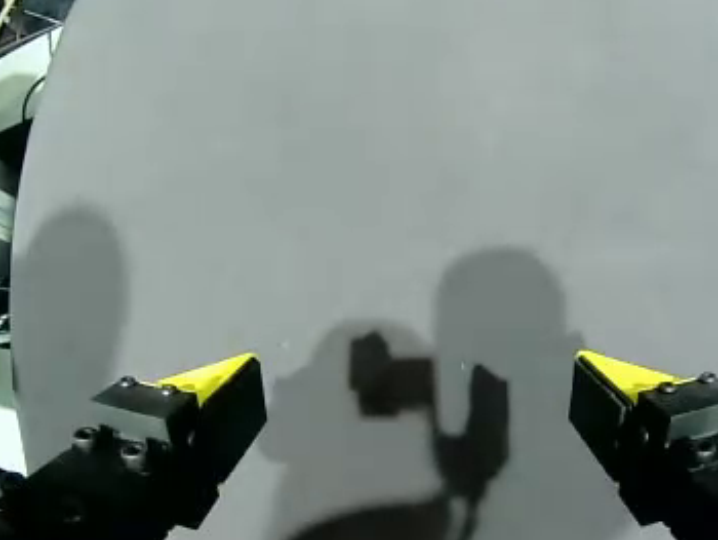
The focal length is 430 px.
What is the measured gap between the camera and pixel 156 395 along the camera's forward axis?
3.12 inches

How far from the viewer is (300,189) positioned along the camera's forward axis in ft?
0.853

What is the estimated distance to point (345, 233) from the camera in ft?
0.826

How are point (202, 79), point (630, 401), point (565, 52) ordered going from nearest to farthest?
point (630, 401), point (565, 52), point (202, 79)

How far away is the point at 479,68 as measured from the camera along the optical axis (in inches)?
10.10

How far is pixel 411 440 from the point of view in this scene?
0.747ft

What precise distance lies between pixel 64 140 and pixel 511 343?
37.3 cm

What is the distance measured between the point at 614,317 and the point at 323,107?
22.3cm

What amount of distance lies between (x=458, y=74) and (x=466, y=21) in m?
0.049

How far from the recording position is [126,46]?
306mm

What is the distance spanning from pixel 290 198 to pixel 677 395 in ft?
0.759

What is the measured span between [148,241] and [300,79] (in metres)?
0.151

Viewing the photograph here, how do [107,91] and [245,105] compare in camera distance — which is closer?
[245,105]

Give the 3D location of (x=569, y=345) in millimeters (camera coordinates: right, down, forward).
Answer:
(116, 46, 222)

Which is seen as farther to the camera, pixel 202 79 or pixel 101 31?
pixel 101 31

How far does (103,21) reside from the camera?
0.318 metres

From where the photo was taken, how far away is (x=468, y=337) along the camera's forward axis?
232mm

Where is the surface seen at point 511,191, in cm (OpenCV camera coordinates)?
(8.9, -4.5, 24.1)

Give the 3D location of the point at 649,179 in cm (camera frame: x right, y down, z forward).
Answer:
(18.4, -5.3, 22.8)

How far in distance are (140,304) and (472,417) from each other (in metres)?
0.216

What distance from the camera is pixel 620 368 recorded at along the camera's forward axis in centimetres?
8.8

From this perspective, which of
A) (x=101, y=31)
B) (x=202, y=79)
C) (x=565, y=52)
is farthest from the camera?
(x=101, y=31)

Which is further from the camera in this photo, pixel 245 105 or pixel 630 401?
pixel 245 105
